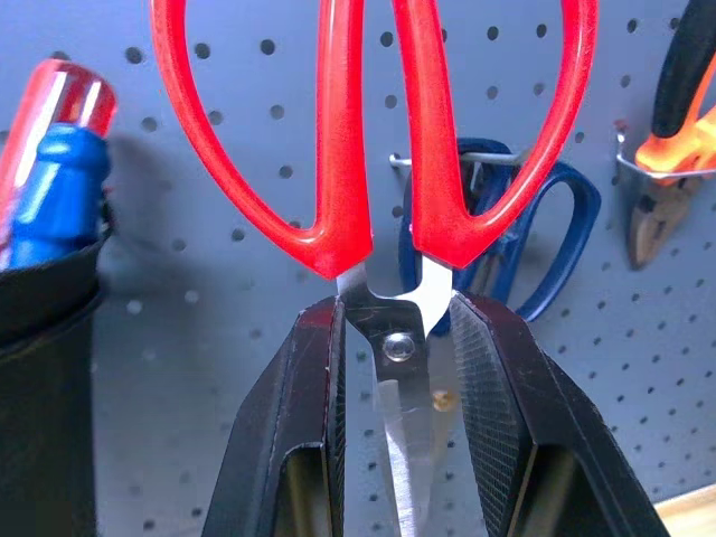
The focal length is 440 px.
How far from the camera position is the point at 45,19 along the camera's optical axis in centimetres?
16.2

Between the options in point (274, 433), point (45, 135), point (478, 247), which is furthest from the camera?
point (45, 135)

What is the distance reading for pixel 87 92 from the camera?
150 millimetres

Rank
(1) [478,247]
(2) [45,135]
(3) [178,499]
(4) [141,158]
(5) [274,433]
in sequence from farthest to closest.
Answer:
(3) [178,499] → (4) [141,158] → (2) [45,135] → (1) [478,247] → (5) [274,433]

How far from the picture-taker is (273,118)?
19.0 centimetres

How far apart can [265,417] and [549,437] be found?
4.0 cm

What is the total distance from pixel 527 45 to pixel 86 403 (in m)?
0.235

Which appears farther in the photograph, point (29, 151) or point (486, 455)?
point (29, 151)

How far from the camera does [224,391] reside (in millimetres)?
231

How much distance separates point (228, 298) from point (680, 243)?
265mm

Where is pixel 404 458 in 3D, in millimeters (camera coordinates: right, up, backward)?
(12, -48, -112)

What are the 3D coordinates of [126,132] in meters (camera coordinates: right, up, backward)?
(-0.095, 0.057, -0.179)

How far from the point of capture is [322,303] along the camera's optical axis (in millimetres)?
91

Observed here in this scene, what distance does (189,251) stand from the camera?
0.200 m

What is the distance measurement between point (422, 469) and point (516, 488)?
0.056 m

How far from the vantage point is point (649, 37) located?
0.710 feet

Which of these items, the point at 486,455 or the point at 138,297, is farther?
the point at 138,297

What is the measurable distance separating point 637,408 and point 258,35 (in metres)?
0.338

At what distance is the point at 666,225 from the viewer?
235 millimetres

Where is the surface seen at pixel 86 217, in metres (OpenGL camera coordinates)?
(-0.088, 0.017, -0.142)

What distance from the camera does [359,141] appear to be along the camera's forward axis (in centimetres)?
9.3

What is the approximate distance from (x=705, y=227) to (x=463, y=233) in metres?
0.256

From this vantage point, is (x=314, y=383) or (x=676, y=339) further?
(x=676, y=339)
